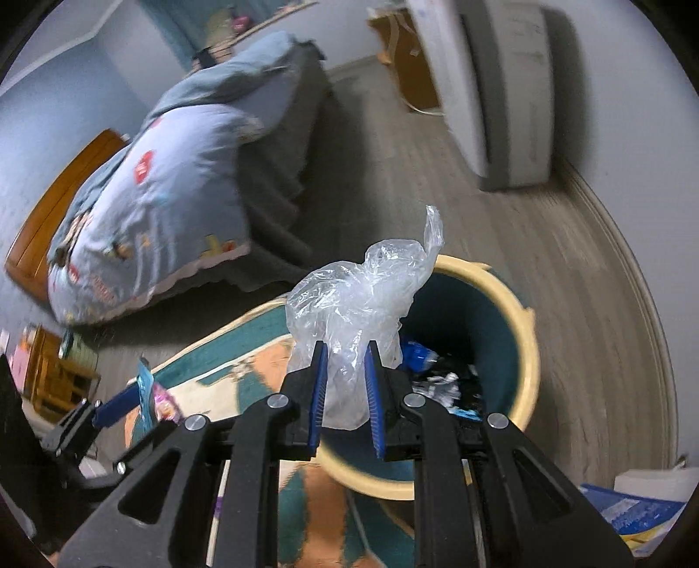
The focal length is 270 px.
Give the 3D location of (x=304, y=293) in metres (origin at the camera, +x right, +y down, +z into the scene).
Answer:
(-0.025, 0.005, 0.159)

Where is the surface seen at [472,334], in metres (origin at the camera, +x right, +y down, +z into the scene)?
(0.180, 0.069, 0.348)

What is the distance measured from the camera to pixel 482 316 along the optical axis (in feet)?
0.944

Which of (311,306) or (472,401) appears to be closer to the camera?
(311,306)

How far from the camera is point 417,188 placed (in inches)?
29.60

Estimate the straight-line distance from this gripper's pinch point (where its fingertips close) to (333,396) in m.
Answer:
0.022

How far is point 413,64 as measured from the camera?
80.7 cm

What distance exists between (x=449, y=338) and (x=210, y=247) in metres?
0.411

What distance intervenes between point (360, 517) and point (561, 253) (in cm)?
64.2

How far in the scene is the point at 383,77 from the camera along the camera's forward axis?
4.996ft

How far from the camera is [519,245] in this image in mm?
532

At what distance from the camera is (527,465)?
47mm

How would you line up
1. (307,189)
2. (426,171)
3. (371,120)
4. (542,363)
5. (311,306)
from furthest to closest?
1. (371,120)
2. (307,189)
3. (426,171)
4. (542,363)
5. (311,306)

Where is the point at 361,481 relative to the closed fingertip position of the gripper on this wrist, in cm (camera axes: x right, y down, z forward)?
(1.3, 14.2, 6.9)

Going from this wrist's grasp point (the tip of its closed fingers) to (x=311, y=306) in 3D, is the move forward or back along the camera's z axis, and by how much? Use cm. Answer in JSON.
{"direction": "forward", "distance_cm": 2.1}

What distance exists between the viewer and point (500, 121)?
46.2cm

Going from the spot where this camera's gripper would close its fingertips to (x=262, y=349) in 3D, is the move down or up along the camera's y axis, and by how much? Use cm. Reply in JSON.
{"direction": "down", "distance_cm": 5.2}

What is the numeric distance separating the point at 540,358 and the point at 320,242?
0.646 meters

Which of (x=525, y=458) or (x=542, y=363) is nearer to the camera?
(x=525, y=458)

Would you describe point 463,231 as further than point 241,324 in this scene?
Yes

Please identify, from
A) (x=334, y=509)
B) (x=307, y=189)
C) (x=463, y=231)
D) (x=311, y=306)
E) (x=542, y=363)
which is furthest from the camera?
(x=307, y=189)

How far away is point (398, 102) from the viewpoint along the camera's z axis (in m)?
1.169

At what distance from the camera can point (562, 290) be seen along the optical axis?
0.438 m

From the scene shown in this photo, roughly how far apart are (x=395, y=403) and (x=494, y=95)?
64.2cm

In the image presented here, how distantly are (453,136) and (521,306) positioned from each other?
784mm

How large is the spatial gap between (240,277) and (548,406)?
684 millimetres

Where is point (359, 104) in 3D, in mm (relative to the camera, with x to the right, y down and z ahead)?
(81, -1070, 1318)
